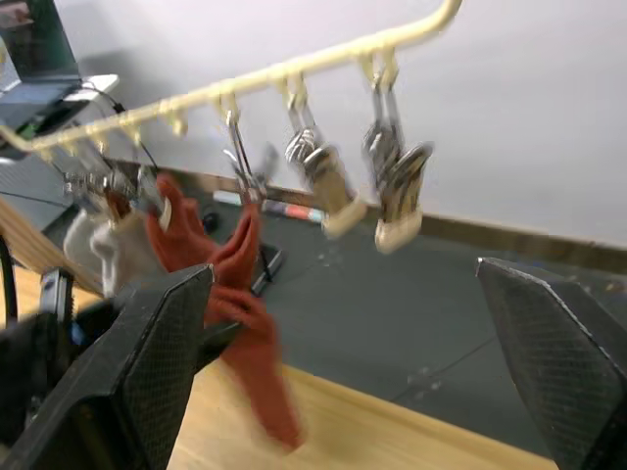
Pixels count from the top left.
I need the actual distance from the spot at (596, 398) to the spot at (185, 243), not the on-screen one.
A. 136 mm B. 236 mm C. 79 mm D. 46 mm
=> B
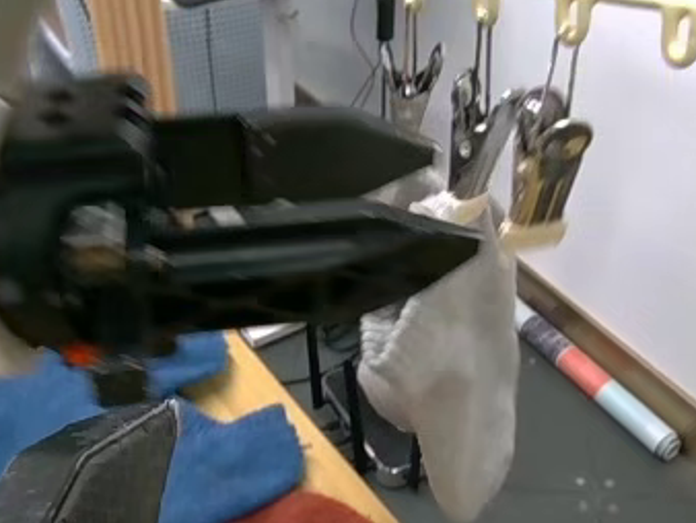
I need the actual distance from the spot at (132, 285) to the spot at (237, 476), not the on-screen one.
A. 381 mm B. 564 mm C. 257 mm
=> C
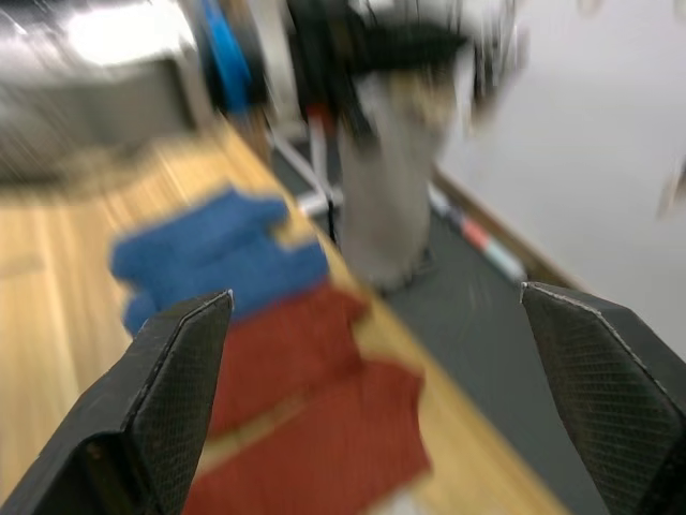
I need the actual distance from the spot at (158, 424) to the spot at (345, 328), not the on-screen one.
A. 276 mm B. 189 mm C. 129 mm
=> A
